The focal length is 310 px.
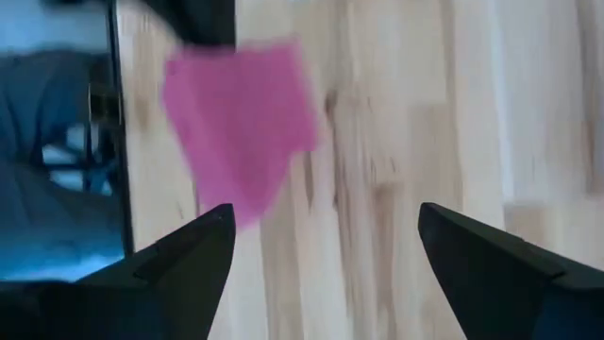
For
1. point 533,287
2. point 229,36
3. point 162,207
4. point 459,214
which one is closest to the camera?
point 533,287

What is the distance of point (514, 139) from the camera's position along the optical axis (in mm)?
301

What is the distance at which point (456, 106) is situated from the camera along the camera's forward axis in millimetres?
314

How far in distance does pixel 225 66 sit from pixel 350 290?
0.27 metres

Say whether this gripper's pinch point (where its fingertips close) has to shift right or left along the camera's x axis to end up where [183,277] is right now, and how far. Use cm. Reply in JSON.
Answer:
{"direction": "left", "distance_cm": 3.7}

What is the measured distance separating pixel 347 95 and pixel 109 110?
29.7 centimetres

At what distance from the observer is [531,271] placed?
0.06 meters

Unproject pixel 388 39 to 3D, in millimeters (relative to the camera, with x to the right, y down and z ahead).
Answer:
(94, -140, 329)

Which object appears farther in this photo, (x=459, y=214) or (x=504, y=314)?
(x=459, y=214)

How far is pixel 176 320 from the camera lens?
0.215 feet

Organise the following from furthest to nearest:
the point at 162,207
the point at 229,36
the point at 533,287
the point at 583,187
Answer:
the point at 162,207, the point at 583,187, the point at 229,36, the point at 533,287

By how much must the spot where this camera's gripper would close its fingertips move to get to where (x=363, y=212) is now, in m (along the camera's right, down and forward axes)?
(0.059, 0.030, 0.230)

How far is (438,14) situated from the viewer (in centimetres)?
31.6

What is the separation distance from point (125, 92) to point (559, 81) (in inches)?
19.77

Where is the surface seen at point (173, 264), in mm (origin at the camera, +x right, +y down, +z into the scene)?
(-27, 20, 64)

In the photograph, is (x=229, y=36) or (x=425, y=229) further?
(x=229, y=36)

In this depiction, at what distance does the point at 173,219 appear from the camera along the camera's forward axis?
397 mm

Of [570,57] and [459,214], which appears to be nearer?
[459,214]

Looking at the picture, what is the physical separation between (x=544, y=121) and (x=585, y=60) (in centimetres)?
6.4

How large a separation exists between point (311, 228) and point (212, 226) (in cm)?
27.7

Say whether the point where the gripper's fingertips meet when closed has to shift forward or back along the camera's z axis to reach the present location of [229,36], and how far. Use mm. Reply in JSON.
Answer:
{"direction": "forward", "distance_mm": 83}

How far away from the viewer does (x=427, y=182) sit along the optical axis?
32.2 cm

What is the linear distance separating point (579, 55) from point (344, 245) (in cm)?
29.4

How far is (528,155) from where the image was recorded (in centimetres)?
29.9

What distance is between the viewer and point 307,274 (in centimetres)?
35.6

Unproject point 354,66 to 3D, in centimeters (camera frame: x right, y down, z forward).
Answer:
(5.9, -11.3, 33.9)

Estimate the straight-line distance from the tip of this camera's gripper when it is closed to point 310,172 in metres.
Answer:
0.24
